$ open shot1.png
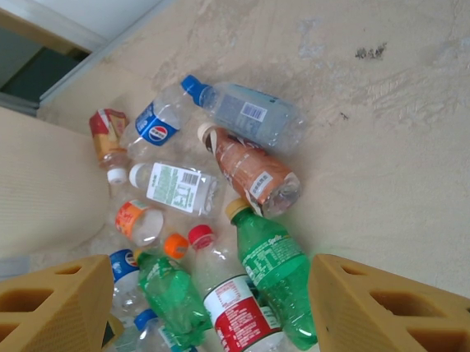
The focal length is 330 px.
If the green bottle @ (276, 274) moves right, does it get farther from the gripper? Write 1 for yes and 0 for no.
1
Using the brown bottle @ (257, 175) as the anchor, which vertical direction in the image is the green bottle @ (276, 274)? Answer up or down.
down
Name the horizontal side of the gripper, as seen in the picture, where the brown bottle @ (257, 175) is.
right
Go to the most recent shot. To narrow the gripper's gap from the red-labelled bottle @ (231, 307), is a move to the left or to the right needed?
right
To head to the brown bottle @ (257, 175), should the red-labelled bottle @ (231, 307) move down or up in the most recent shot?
up
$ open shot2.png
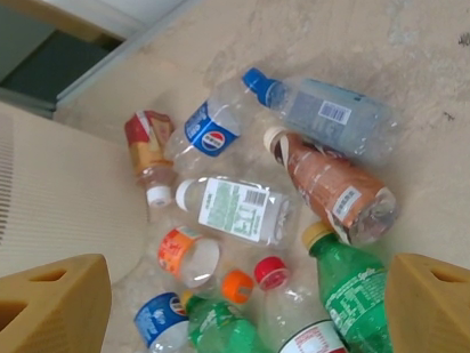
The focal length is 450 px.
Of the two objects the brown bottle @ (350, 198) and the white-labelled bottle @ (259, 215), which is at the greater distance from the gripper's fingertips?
the white-labelled bottle
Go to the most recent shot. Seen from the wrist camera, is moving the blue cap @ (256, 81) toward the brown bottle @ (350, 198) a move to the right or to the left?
right
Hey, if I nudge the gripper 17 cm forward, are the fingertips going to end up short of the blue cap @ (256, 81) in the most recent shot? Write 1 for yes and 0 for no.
1
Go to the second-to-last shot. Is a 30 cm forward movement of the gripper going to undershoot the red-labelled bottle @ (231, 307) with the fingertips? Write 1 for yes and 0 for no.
0
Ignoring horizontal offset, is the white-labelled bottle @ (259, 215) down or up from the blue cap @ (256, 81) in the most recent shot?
down
